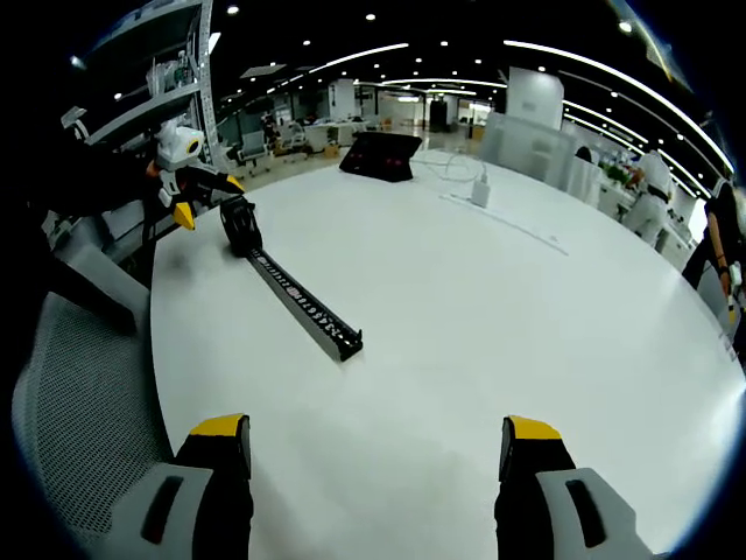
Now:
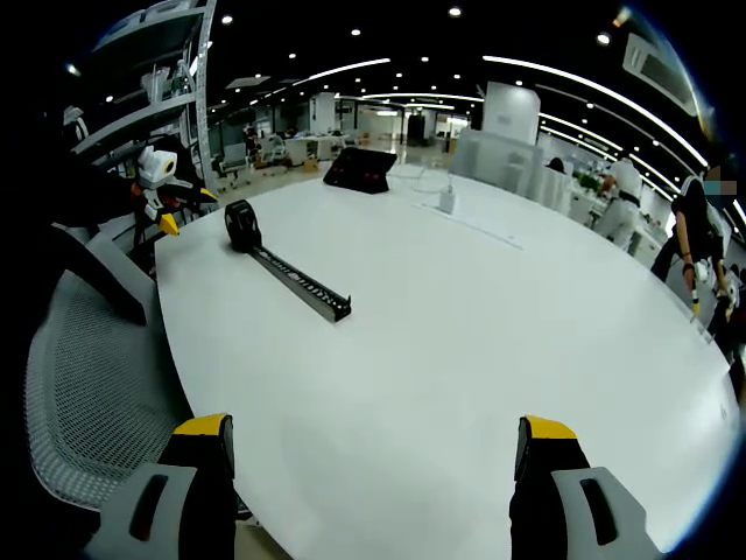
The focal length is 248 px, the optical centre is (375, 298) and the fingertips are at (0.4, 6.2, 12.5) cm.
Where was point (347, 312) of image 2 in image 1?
[357, 348]
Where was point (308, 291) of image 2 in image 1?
[308, 315]
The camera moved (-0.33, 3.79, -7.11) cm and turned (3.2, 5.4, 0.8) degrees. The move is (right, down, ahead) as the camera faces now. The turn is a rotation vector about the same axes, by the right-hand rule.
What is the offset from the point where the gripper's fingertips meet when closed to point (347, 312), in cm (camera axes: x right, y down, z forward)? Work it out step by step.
Match in image 1: (357, 348)
Lens distortion: small
Without the rotation = (357, 348) rotated by (-3.2, -5.4, -0.8) degrees = (334, 364)
Parallax in y = 364 - 312 = 52 px
Pixels from centre = 364 - 298 = 66 px
Depth = (focal length * move down - pixels from centre * move ahead) / parallax = (248 * 3.79 - 66 * (-7.11)) / 52 = (939.92 - (-469.26)) / 52 = 1409.18 / 52 = 27.1 cm
Right of the camera = (x - centre x) * depth / focal length = (347 - 375) * 27.1 / 248 = -3.1 cm
Down from the camera = (y - centre y) * depth / focal length = (312 - 298) * 27.1 / 248 = 1.5 cm
Offset = (right, down, depth) - fingertips = (-3.1, 1.5, 27.1) - (0.4, 6.2, 12.5) = (-3.5, -4.7, 14.6) cm
Between the fingers? no
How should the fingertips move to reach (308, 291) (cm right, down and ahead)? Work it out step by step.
Match in image 1: (308, 315)
Lens distortion: small
Without the rotation = (308, 315) rotated by (-3.2, -5.4, -0.8) degrees = (282, 331)
Parallax in y = 331 - 291 = 40 px
Pixels from centre = 331 - 298 = 33 px
Depth = (focal length * move down - pixels from centre * move ahead) / parallax = (248 * 3.79 - 33 * (-7.11)) / 40 = (939.92 - (-234.63)) / 40 = 1174.55 / 40 = 29.4 cm
Right of the camera: about -8.2 cm
Down from the camera: about -0.9 cm
Offset = (right, down, depth) - fingertips = (-8.2, -0.9, 29.4) - (0.4, 6.2, 12.5) = (-8.6, -7.1, 16.9) cm
Between the fingers? no
